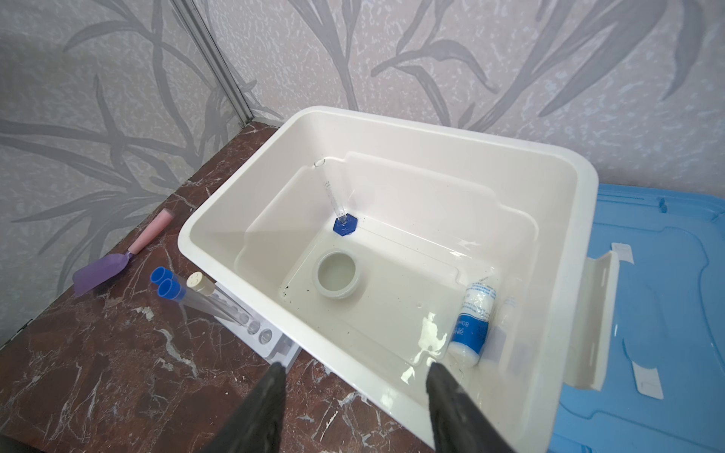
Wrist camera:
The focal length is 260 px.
Q1. Before I go further, how long is the white bottle located at (474, 318), in metres? Answer in JSON.
A1. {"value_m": 0.107}

Q2. the depth at the white bottle located at (474, 318), in metres? Answer in JSON.
A2. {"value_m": 0.290}

Q3. How far is the white bin from me, looking through this camera, in metres? Answer in JSON.
A3. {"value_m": 0.303}

Q4. What's the 3D distance the white bottle located at (474, 318) to the white bin located at (464, 202), in metres? Answer in JSON.
A4. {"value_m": 0.126}

